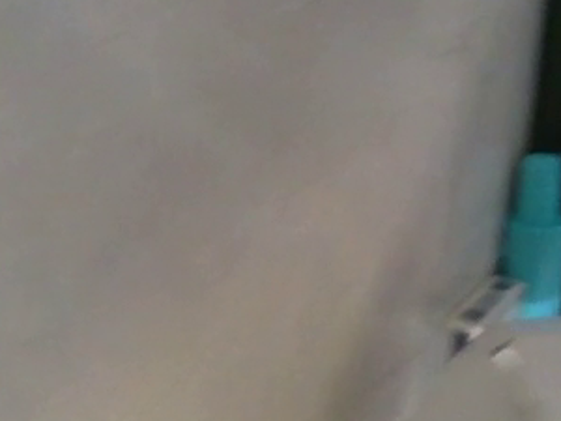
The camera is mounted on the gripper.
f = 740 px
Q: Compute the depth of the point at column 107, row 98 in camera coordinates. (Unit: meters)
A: 0.168
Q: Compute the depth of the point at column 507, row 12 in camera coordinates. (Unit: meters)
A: 0.361
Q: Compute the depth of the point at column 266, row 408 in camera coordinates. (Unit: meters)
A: 0.255
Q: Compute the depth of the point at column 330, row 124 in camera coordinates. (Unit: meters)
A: 0.250
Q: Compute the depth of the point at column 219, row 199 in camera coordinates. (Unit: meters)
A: 0.210
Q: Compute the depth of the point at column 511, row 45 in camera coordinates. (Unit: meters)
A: 0.376
